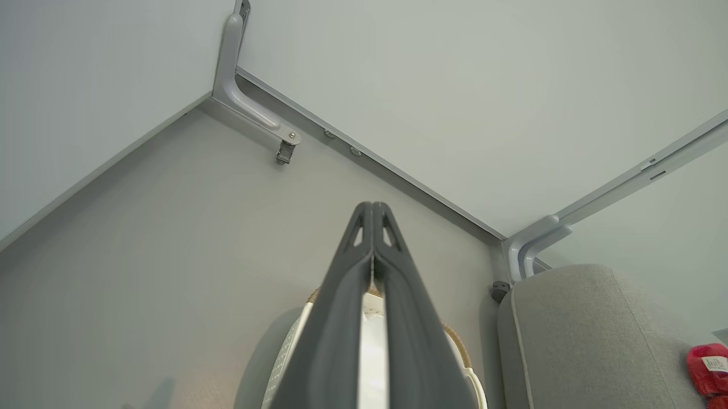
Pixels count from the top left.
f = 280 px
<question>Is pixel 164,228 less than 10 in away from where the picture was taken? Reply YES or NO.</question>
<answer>NO</answer>
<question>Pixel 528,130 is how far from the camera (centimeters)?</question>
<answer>The z-distance from the camera to pixel 528,130 is 64.8 cm.</answer>
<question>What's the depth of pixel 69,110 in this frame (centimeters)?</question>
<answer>From the viewpoint of this photo, pixel 69,110 is 28.8 cm away.</answer>
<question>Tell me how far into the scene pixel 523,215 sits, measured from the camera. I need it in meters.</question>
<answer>The estimated depth of pixel 523,215 from the camera is 0.816 m.</answer>
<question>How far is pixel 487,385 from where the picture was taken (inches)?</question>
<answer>Pixel 487,385 appears at a camera distance of 24.5 in.</answer>
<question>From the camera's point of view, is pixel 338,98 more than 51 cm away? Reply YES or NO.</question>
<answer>YES</answer>
